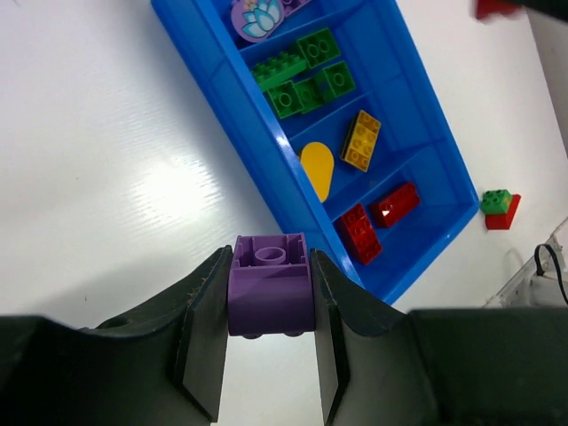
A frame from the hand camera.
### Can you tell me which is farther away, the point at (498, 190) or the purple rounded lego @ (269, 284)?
point at (498, 190)

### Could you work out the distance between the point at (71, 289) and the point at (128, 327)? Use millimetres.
244

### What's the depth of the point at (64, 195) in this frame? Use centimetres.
26.7

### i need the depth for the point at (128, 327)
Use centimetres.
6.7

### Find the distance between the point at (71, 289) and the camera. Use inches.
10.5

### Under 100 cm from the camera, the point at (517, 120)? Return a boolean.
True

